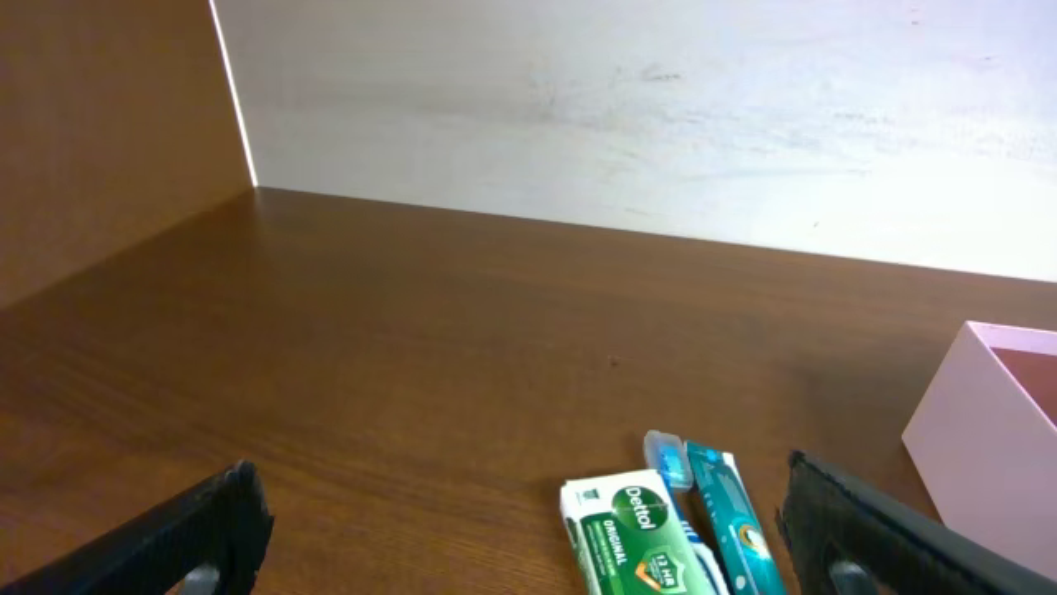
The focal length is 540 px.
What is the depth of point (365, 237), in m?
0.613
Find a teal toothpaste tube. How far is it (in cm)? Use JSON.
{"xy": [720, 488], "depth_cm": 29.1}
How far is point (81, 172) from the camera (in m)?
0.518
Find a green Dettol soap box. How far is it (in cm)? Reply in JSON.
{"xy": [633, 551], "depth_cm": 24.4}
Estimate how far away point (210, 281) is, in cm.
51.8
